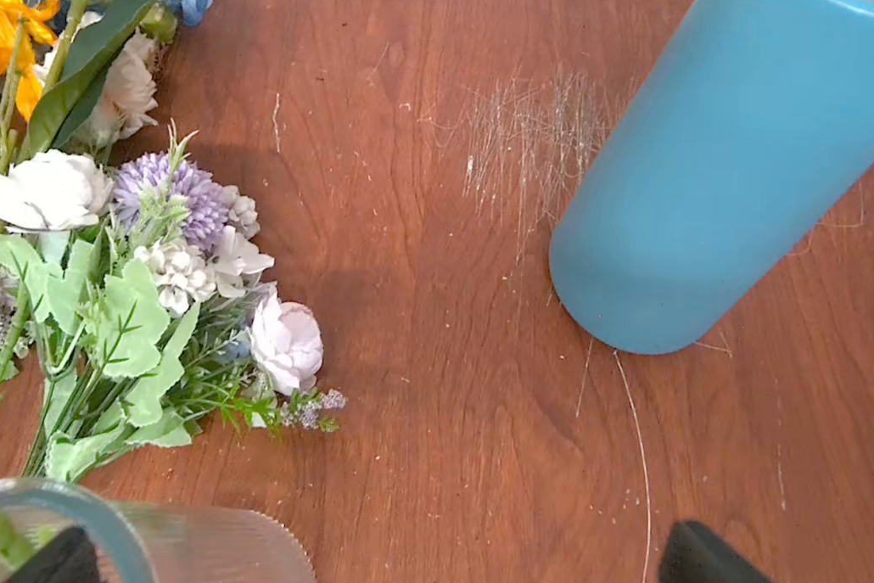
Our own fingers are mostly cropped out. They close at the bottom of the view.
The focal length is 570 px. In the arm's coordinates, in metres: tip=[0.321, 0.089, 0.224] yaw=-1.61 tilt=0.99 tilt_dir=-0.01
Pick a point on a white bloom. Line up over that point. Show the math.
White bloom: pixel (53, 193)
Where the gripper would land: (386, 571)
Error right in the image ≈ -0.155 m
Error up in the image ≈ 0.145 m
Image right, in the arm's axes = (cos(yaw), sin(yaw)) = (cos(-1.61), sin(-1.61)) = (-0.039, -0.999)
Image up, in the arm's axes = (-sin(yaw), cos(yaw)) = (0.999, -0.039)
Move = error right * image right + error up * image up = -0.155 * (-0.039, -0.999) + 0.145 * (0.999, -0.039) = (0.151, 0.149) m
New position = tip + move = (0.321, 0.089) + (0.151, 0.149) = (0.472, 0.238) m
Distance to move = sqrt(0.151^2 + 0.149^2) = 0.212 m
Lined up before the move (within 0.02 m)? 0.212 >= 0.02, so no
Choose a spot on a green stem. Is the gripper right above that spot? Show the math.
Green stem: pixel (19, 321)
Where the gripper would land: (386, 571)
Error right in the image ≈ -0.193 m
Error up in the image ≈ 0.110 m
Image right, in the arm's axes = (cos(yaw), sin(yaw)) = (cos(-1.61), sin(-1.61)) = (-0.039, -0.999)
Image up, in the arm's axes = (-sin(yaw), cos(yaw)) = (0.999, -0.039)
Move = error right * image right + error up * image up = -0.193 * (-0.039, -0.999) + 0.110 * (0.999, -0.039) = (0.117, 0.189) m
New position = tip + move = (0.321, 0.089) + (0.117, 0.189) = (0.438, 0.278) m
Distance to move = sqrt(0.117^2 + 0.189^2) = 0.222 m
Lined up (within 0.02 m)? 0.222 >= 0.02, so no
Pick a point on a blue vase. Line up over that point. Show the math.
Blue vase: pixel (647, 239)
Where the gripper would land: (386, 571)
Error right in the image ≈ 0.120 m
Error up in the image ≈ 0.121 m
Image right, in the arm's axes = (cos(yaw), sin(yaw)) = (cos(-1.61), sin(-1.61)) = (-0.039, -0.999)
Image up, in the arm's axes = (-sin(yaw), cos(yaw)) = (0.999, -0.039)
Move = error right * image right + error up * image up = 0.120 * (-0.039, -0.999) + 0.121 * (0.999, -0.039) = (0.116, -0.125) m
New position = tip + move = (0.321, 0.089) + (0.116, -0.125) = (0.437, -0.036) m
Distance to move = sqrt(0.116^2 + (-0.125)^2) = 0.171 m
Lined up before the move (within 0.02 m)? 0.171 >= 0.02, so no
